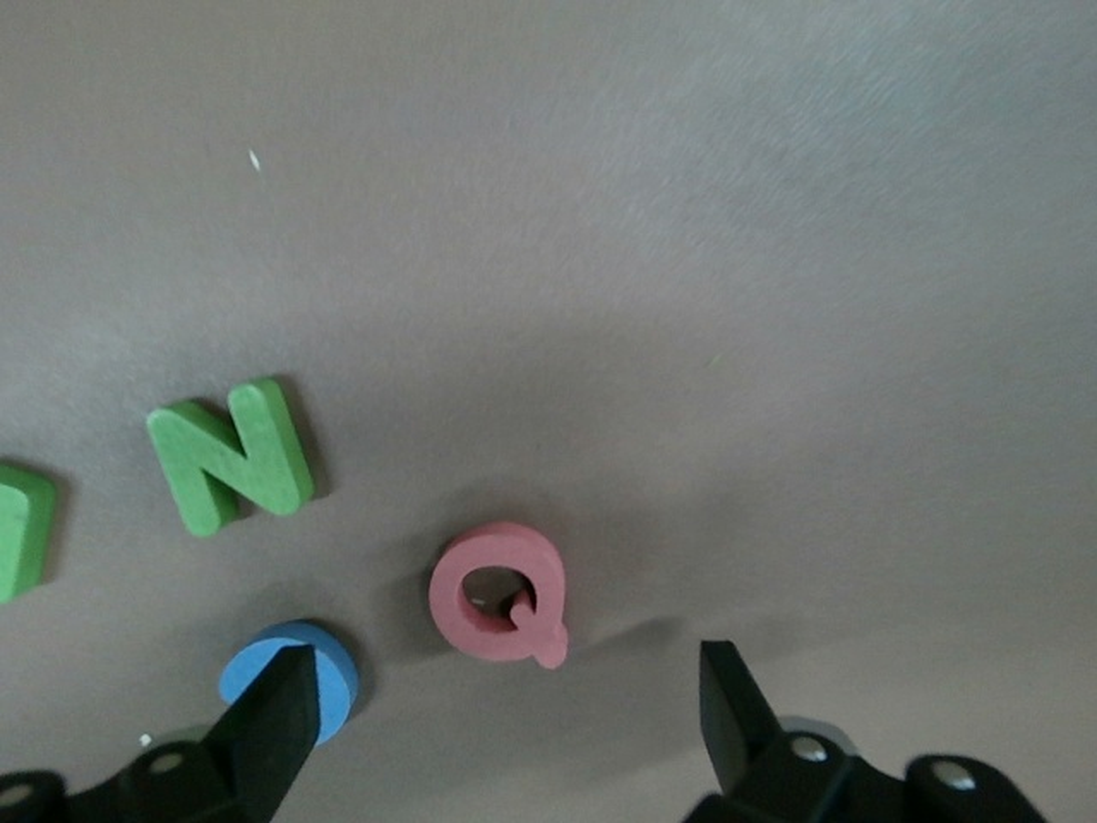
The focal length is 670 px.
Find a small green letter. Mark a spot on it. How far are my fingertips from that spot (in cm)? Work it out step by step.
Where the fingertips would meet: at (508, 655), depth: about 16.4 cm
Small green letter: at (211, 458), depth: about 15.0 cm
Forward = object depth - fingertip depth = 15.0 - 16.4 = -1.4 cm
Right of the fingertips: about -6.7 cm
Down from the fingertips: about -5.0 cm
Distance = sqrt(forward^2 + right^2 + down^2) = sqrt((-1.4)^2 + (-6.7)^2 + (-5.0)^2) = 8.5 cm
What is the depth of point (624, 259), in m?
0.14
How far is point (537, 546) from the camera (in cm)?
15.2
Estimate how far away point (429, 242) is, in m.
0.15
